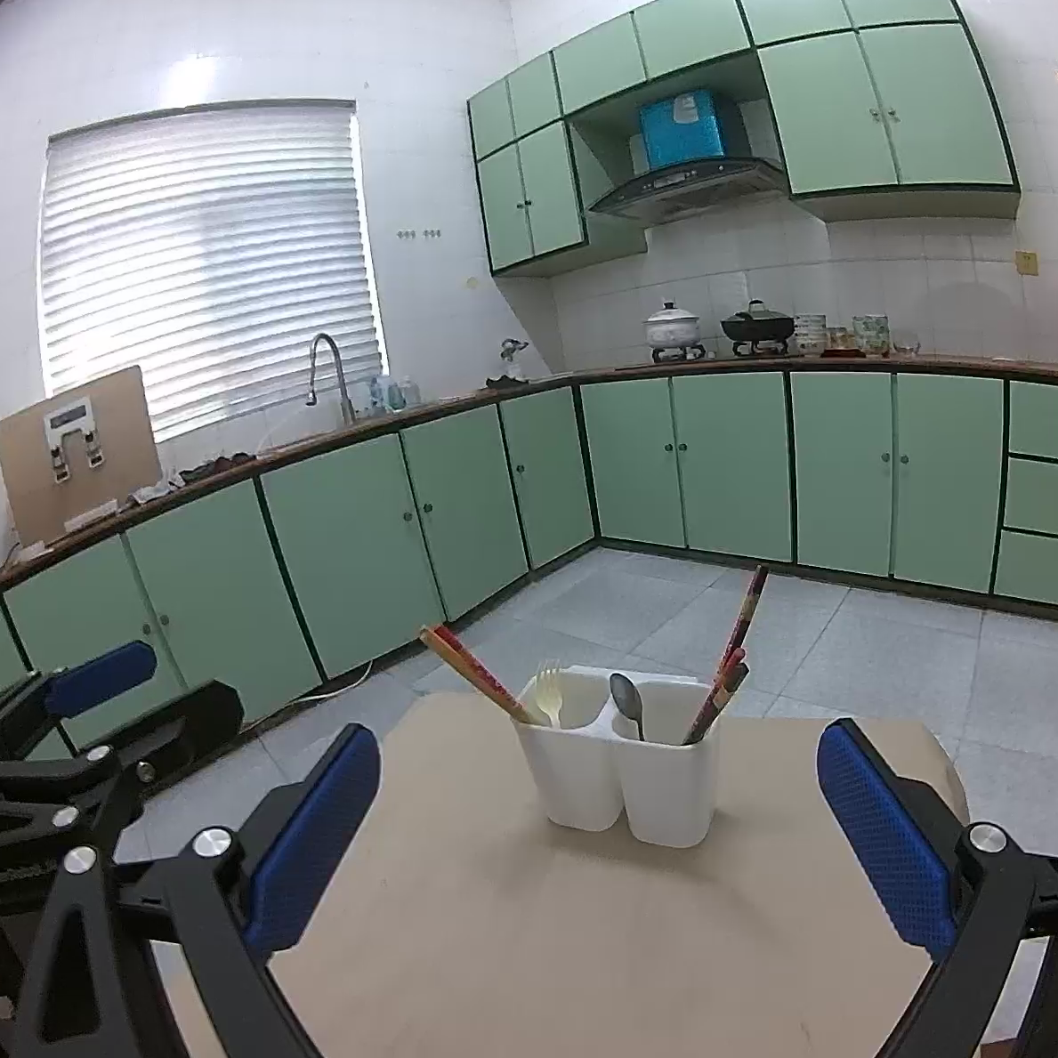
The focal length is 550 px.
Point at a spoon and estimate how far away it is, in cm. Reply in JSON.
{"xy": [630, 703], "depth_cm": 39.0}
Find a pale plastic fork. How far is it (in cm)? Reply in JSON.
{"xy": [545, 683], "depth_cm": 43.2}
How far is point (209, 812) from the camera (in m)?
1.09
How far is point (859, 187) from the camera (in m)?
1.28
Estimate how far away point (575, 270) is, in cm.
261.9
